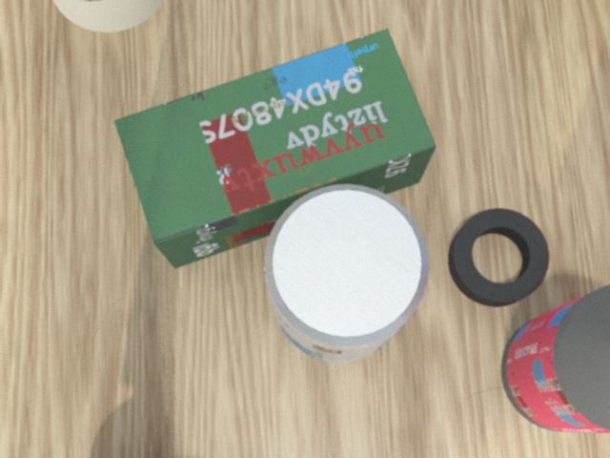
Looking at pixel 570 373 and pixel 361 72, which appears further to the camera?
pixel 361 72

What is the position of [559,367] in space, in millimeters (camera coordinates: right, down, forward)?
(110, 60, 370)

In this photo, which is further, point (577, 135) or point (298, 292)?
point (577, 135)

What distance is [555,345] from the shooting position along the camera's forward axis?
0.38 metres

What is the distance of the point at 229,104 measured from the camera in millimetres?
443

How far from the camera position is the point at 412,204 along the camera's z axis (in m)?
0.50

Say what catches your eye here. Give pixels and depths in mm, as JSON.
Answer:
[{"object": "box", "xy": [274, 145], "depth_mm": 438}]

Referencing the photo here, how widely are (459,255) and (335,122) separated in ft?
0.34

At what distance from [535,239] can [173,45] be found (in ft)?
0.80

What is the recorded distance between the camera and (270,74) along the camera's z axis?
0.45m

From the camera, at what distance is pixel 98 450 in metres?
0.47

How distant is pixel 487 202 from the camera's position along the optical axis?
503mm

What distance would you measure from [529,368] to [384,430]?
0.10 meters

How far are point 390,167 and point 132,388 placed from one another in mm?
188

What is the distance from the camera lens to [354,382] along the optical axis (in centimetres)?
48.1

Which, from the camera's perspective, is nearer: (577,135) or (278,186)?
(278,186)

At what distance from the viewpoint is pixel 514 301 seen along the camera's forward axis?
47.5 cm

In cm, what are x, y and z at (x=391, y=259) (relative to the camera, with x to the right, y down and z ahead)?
(3.8, 1.3, 38.4)
